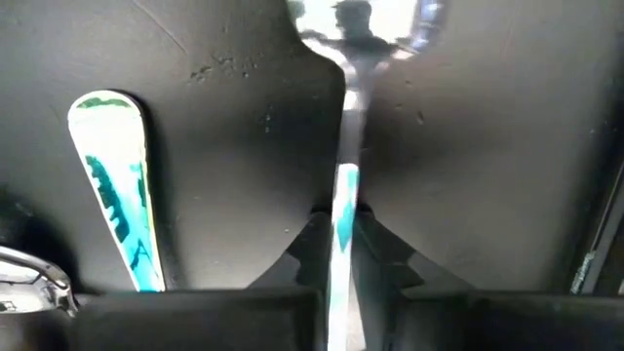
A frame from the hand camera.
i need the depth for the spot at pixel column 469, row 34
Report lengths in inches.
The spot at pixel column 469, row 34 sits about 3.4 inches away.
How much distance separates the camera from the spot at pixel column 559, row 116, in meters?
That's 0.095 meters.
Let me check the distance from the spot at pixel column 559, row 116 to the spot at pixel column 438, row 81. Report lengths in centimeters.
Estimated: 4.0 centimeters.
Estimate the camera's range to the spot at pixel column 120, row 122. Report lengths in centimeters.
9.1 centimeters from the camera.
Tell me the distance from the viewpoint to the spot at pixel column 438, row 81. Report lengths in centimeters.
It's 9.1 centimeters away.
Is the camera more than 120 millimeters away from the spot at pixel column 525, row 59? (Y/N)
N
